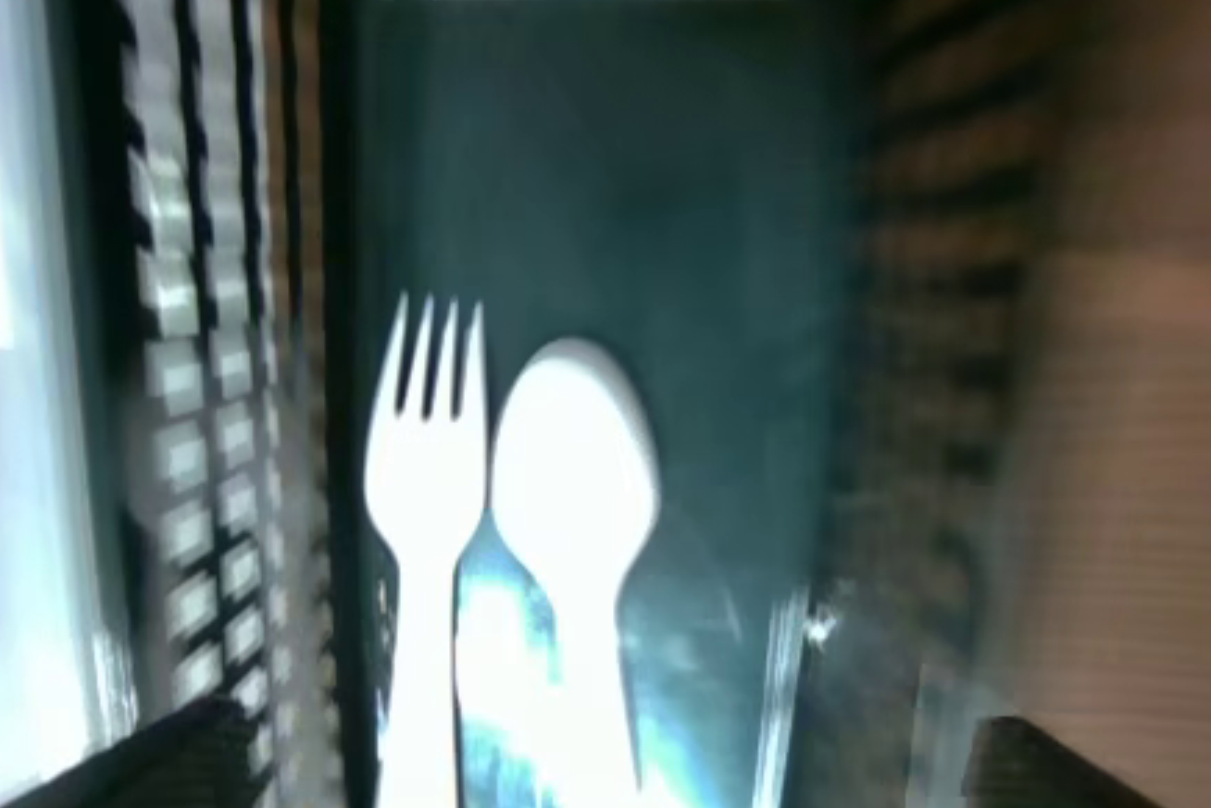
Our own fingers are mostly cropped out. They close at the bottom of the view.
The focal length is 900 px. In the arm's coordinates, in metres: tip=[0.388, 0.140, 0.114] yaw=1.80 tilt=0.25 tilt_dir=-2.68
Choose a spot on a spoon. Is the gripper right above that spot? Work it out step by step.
Spoon: at (573, 465)
Spot straight below the gripper: (638, 501)
Gap right in the image ≈ -0.015 m
Gap up in the image ≈ 0.009 m
Image right, in the arm's axes = (cos(yaw), sin(yaw)) = (cos(1.80), sin(1.80)) = (-0.227, 0.974)
Image up, in the arm's axes = (-sin(yaw), cos(yaw)) = (-0.974, -0.227)
Move = gap right * image right + gap up * image up = -0.015 * (-0.227, 0.974) + 0.009 * (-0.974, -0.227) = (-0.005, -0.017) m
New position = tip + move = (0.388, 0.140) + (-0.005, -0.017) = (0.383, 0.123) m
Length of the move = sqrt((-0.005)^2 + (-0.017)^2) = 0.018 m
Lined up (within 0.02 m)? 0.018 < 0.02, so yes
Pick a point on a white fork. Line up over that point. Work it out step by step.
White fork: at (426, 448)
Spot straight below the gripper: (638, 501)
Gap right in the image ≈ -0.048 m
Gap up in the image ≈ 0.013 m
Image right, in the arm's axes = (cos(yaw), sin(yaw)) = (cos(1.80), sin(1.80)) = (-0.227, 0.974)
Image up, in the arm's axes = (-sin(yaw), cos(yaw)) = (-0.974, -0.227)
Move = gap right * image right + gap up * image up = -0.048 * (-0.227, 0.974) + 0.013 * (-0.974, -0.227) = (-0.002, -0.050) m
New position = tip + move = (0.388, 0.140) + (-0.002, -0.050) = (0.386, 0.090) m
Length of the move = sqrt((-0.002)^2 + (-0.050)^2) = 0.050 m
Lined up already (within 0.02 m)? 0.050 >= 0.02, so no
